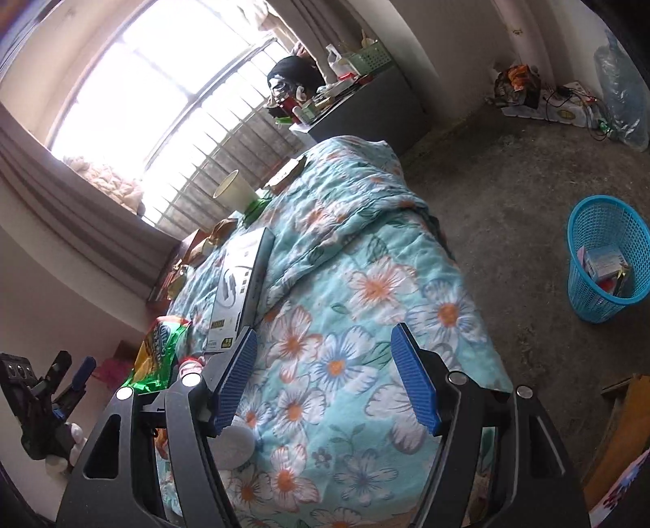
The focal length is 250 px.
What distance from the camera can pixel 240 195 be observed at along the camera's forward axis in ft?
1.54

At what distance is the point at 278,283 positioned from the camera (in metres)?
0.30

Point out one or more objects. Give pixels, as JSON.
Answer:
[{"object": "blue basket", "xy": [605, 264]}]

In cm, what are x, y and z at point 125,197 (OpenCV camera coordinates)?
(-159.0, -57.8, 150.0)

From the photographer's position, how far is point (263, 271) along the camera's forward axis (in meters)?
0.33

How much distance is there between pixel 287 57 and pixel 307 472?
1.93 m

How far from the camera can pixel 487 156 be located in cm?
78.0

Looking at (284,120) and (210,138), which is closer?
(284,120)

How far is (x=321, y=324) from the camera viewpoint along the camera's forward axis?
236 millimetres

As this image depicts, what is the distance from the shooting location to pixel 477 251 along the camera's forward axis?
0.66m

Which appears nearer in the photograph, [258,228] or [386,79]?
[258,228]

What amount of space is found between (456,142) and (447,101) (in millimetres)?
254

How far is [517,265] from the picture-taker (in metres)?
0.55

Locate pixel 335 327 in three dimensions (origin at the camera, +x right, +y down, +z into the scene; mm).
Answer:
(12, 53, 220)

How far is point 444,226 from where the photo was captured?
78.3 centimetres

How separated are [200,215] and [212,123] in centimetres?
94.9

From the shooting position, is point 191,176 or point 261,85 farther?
point 191,176

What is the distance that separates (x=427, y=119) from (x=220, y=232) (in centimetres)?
119.7
